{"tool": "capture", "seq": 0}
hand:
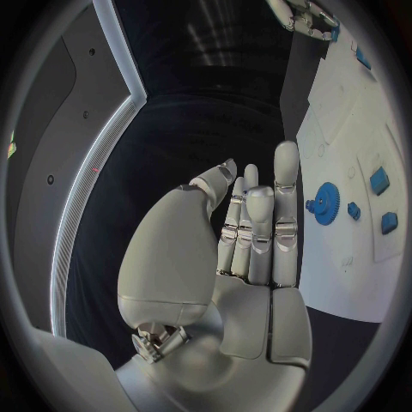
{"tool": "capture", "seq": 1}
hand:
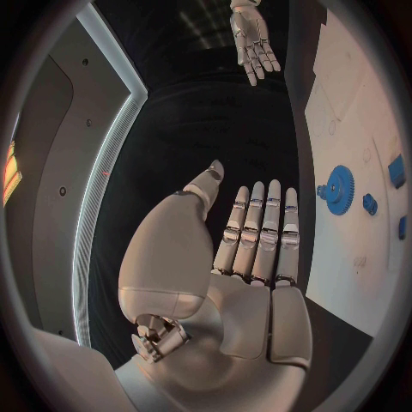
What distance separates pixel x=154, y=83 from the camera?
Around 967 mm
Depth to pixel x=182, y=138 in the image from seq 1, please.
Around 772 mm
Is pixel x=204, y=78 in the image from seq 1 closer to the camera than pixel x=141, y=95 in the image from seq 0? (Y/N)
Y
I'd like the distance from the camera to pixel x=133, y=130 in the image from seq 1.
Around 1028 mm
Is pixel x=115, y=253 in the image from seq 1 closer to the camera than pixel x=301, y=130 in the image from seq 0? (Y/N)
N
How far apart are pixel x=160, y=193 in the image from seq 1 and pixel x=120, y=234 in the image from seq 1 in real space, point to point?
Around 485 mm
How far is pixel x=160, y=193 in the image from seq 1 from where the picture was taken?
Around 751 mm
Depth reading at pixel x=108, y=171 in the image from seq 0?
Around 905 mm
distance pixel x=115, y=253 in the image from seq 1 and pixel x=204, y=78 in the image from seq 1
Around 1458 mm
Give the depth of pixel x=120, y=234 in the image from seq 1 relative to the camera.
Around 807 mm
